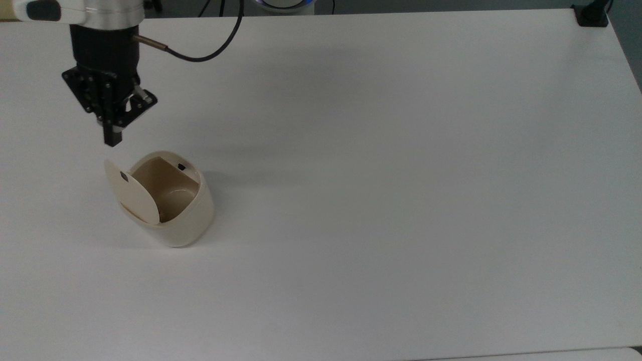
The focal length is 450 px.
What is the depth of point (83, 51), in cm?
50.7
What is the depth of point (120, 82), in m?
0.549
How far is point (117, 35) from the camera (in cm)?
50.8
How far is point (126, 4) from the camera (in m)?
0.483
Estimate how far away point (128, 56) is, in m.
0.528
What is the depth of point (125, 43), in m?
0.515
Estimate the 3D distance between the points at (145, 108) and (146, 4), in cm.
12.2
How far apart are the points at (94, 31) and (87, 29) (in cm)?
0.9
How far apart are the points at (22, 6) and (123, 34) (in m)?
0.097
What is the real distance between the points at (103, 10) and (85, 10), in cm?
1.8
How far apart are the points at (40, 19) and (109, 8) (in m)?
0.069
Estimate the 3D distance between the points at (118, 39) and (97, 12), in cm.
3.9
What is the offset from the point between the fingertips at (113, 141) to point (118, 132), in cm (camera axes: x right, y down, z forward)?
1.6, -1.1, -2.0
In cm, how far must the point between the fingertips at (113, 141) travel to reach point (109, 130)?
3.0
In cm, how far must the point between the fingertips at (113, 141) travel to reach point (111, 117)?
5.4
